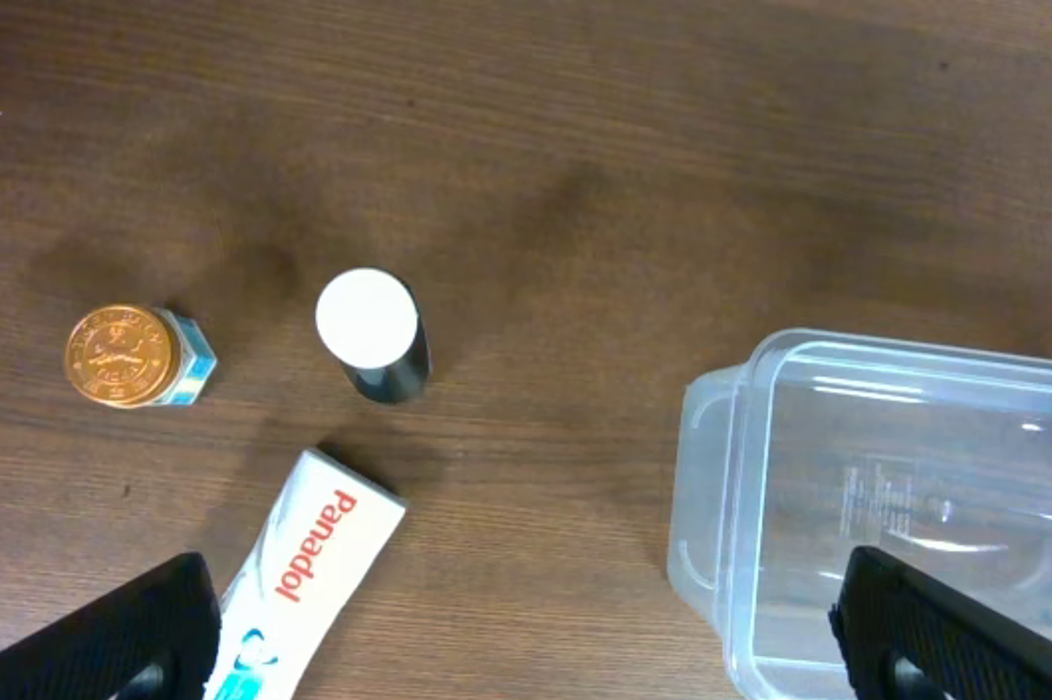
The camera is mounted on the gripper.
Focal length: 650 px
Q1. Before the grasp: does the white cap fit within a 6 centimetres grip aperture?
A1. Yes

Q2. distance camera the gold-topped tin
A2. 24.3 centimetres

Q3. What is the true 3D distance from the gold-topped tin seen at (131, 357) to the white cap seen at (374, 332)?
A3. 11.3 centimetres

Q4. Compute the depth of the white cap in camera coordinates.
A4. 19.8 centimetres

Q5. What's the z-distance of the white Panadol box from the camera?
A5. 26.3 centimetres

